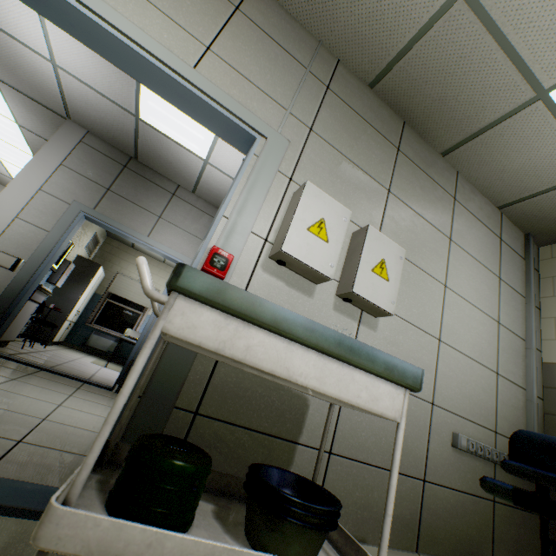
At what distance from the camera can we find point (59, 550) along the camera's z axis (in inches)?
21.7

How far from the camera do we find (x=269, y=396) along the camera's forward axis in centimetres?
148

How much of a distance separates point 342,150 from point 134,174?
374 centimetres

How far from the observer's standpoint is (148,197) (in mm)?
4523

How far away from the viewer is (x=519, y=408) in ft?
8.31

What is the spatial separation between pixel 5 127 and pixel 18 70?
77.6 inches

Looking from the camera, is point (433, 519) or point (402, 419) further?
point (433, 519)

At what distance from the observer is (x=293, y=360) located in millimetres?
850

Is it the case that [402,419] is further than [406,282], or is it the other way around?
[406,282]

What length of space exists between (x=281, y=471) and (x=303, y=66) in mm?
2580

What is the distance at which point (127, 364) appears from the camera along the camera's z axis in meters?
3.93

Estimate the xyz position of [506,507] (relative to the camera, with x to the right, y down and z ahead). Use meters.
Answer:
(1.78, 1.80, 2.18)

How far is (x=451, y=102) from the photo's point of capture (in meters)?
2.34

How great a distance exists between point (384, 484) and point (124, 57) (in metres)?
2.94

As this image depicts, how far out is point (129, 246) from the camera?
8.77m

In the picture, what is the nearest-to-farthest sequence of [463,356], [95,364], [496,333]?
[463,356]
[496,333]
[95,364]

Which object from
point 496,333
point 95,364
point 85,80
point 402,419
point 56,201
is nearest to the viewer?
point 402,419

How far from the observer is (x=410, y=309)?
212 centimetres

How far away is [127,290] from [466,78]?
901 centimetres

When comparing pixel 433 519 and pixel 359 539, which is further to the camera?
pixel 433 519

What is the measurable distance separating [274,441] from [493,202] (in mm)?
3352

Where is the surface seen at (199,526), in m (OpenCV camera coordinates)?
(-0.24, 0.74, 0.83)

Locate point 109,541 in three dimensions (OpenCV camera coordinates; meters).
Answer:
(-0.35, 0.55, 0.58)
